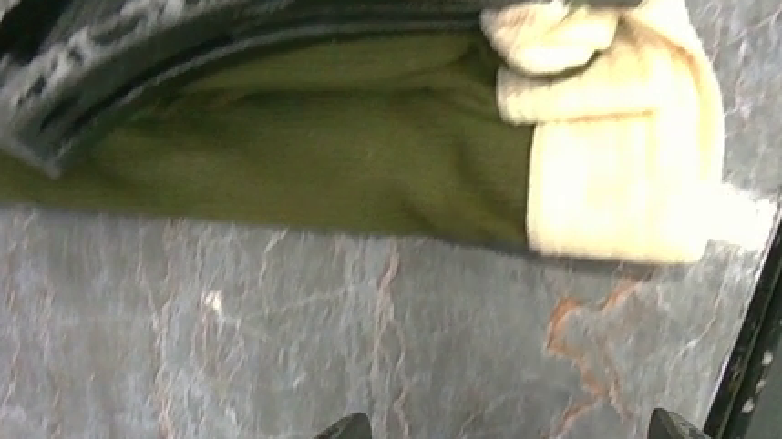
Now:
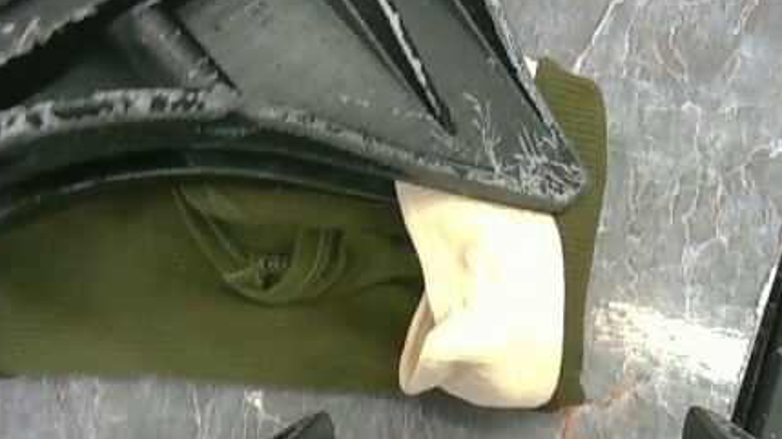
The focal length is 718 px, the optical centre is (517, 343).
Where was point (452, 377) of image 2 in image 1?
moved
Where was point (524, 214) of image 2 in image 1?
moved
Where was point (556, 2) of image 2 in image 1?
out of view
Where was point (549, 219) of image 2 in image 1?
moved
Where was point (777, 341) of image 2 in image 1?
out of view
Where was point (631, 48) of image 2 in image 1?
out of view
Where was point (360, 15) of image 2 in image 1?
out of view
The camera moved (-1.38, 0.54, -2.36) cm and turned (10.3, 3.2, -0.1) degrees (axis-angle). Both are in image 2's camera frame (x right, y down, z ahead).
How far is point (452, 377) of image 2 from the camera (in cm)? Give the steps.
Match in image 1: it moved, so can't triangulate
Depth: about 15.6 cm
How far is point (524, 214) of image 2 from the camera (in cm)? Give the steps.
Match in image 1: it moved, so can't triangulate
Depth: about 16.1 cm
